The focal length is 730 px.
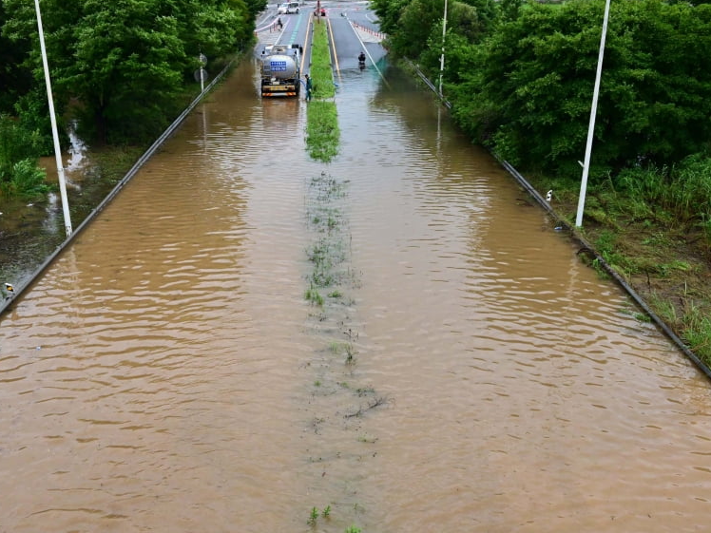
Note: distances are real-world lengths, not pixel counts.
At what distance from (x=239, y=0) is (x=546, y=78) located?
1175 inches

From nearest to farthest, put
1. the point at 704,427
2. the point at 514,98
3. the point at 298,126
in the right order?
the point at 704,427 < the point at 514,98 < the point at 298,126

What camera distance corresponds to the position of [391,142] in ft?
83.1

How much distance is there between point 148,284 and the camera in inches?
519

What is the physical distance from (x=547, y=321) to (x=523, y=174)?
32.4 feet

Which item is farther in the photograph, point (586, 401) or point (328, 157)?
point (328, 157)

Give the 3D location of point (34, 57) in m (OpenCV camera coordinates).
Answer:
(-9.45, -6.14, 21.45)

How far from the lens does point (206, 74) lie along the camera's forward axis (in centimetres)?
3886

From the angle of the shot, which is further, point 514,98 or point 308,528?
point 514,98

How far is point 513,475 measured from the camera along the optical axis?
816 centimetres

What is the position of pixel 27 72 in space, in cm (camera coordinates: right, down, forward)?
(-1273, -750, 2819)

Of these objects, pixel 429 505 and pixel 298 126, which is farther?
pixel 298 126

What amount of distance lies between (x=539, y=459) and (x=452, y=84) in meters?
25.1

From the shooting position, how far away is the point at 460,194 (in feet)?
63.9

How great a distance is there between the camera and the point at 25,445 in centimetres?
846

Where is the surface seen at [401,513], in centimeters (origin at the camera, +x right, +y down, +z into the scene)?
(48, 260, 755)

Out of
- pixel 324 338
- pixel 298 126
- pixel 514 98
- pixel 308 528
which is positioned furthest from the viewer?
pixel 298 126

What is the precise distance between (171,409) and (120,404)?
715 millimetres

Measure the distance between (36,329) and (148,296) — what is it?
1947 millimetres

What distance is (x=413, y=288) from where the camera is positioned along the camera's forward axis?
13.3 m

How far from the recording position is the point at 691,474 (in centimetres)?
830

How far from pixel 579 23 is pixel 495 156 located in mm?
5167

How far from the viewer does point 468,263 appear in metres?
14.6
